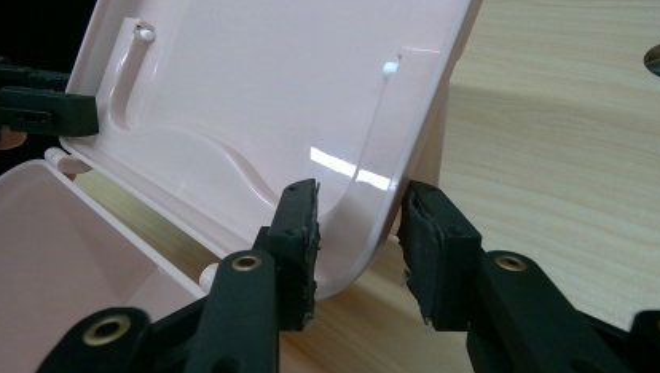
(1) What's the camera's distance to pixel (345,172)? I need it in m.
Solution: around 0.136m
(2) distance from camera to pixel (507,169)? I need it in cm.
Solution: around 24.2cm
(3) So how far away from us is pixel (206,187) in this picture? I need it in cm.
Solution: around 16.9cm
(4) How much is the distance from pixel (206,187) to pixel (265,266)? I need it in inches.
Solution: around 4.4in
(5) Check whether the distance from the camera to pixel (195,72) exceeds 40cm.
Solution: no
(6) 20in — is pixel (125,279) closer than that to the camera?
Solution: yes
